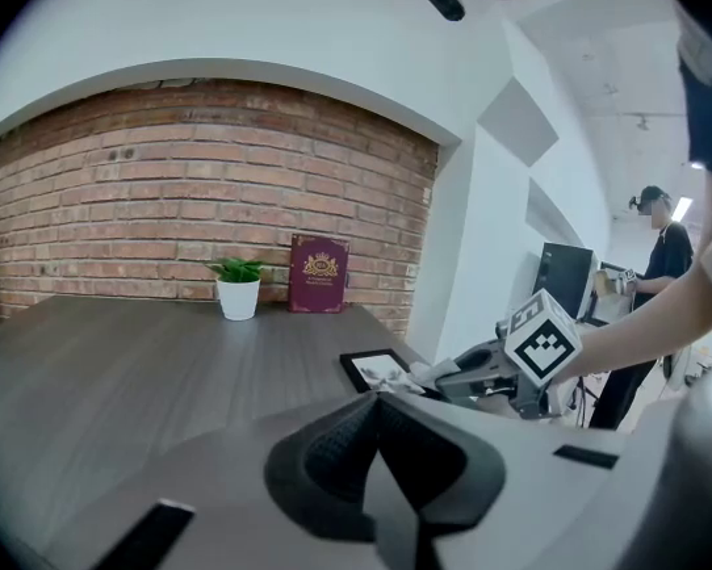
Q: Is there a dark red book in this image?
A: yes
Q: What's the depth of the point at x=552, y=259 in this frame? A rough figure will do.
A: I'd say 93 cm.
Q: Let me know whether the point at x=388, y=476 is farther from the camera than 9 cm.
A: yes
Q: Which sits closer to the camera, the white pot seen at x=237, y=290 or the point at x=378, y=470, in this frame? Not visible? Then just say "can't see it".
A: The point at x=378, y=470 is nearer the lens.
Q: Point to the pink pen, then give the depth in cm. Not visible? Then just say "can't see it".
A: can't see it
